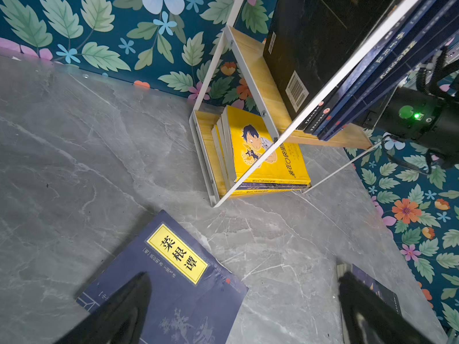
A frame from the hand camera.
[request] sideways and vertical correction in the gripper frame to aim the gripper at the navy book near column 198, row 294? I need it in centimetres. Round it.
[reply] Aligning the claw with the navy book near column 198, row 294 in the tool frame takes 7 centimetres to the left and 18 centimetres down.
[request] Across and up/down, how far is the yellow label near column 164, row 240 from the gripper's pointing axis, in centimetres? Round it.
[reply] Go 12 centimetres to the left and 12 centimetres down.
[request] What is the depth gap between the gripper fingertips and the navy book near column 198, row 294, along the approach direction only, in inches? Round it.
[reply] 5 inches along the approach axis.
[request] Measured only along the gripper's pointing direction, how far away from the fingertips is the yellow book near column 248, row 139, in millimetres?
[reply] 315 millimetres or so.
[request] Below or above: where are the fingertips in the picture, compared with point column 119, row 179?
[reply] The fingertips appear below point column 119, row 179 in the picture.
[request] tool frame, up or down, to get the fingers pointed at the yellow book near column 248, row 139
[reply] For pointing at the yellow book near column 248, row 139, the required vertical shift in the tool frame is down.
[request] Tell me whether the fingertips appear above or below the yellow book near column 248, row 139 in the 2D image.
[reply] In the 2D image, the fingertips are below the yellow book near column 248, row 139.
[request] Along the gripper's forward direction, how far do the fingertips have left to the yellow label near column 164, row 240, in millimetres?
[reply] Roughly 151 millimetres.
